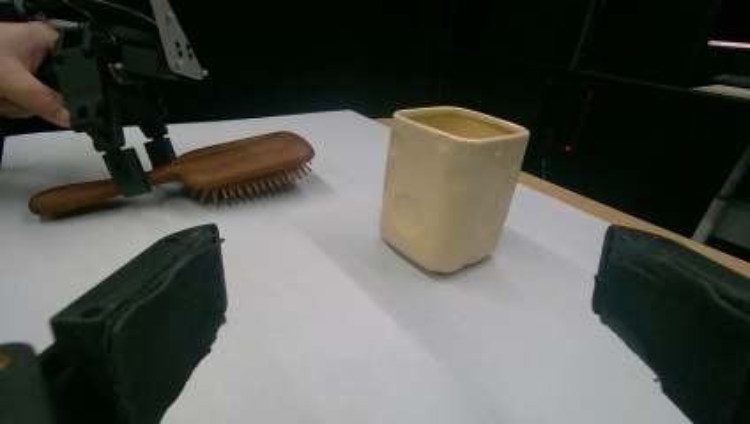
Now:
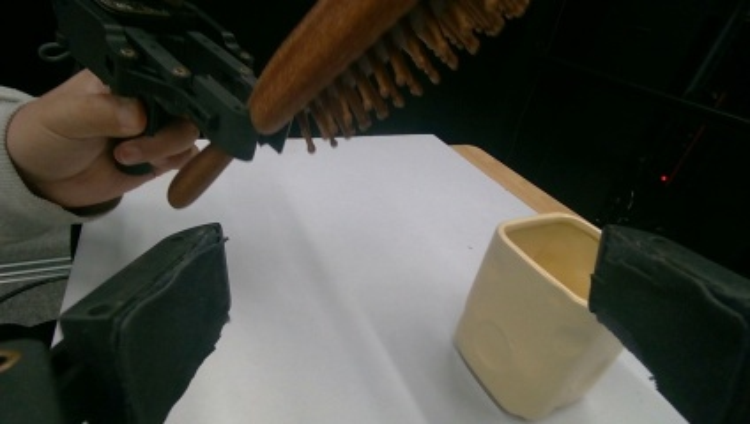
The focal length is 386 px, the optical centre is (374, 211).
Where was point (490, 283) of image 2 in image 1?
[396, 160]
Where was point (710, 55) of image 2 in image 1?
[582, 37]
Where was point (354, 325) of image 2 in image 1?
[290, 236]
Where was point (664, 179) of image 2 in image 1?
[567, 149]
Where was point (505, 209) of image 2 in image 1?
hidden
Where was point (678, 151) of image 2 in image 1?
[574, 122]
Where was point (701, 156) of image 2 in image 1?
[592, 123]
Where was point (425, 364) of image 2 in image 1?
[357, 254]
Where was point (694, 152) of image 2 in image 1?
[586, 121]
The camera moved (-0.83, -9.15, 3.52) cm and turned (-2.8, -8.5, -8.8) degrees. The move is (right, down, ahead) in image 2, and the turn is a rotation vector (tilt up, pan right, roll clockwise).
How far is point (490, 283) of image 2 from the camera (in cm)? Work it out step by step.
Same point in image 1: (396, 160)
Lens distortion: small
Corrected for the turn = (396, 160) rotated by (2.8, 8.5, 8.8) degrees = (464, 148)
Shift in y = 148 − 283 = -135 px
Pixels from centre = 148 − 211 = -63 px
Depth = (focal length × move down − pixels from centre × move ahead) ÷ shift = (386 × (-9.15) − (-63) × 3.52) ÷ (-135) = (-3531.9 − (-221.76)) ÷ (-135) = -3310.14 ÷ (-135) = 24.5 cm
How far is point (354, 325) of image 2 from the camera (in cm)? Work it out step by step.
Same point in image 1: (290, 236)
Lens distortion: small
Corrected for the turn = (290, 236) rotated by (2.8, 8.5, 8.8) degrees = (347, 208)
Shift in y = 208 − 325 = -117 px
Pixels from centre = 208 − 211 = -3 px
Depth = (focal length × move down − pixels from centre × move ahead) ÷ shift = (386 × (-9.15) − (-3) × 3.52) ÷ (-117) = (-3531.9 − (-10.56)) ÷ (-117) = -3521.34 ÷ (-117) = 30.1 cm
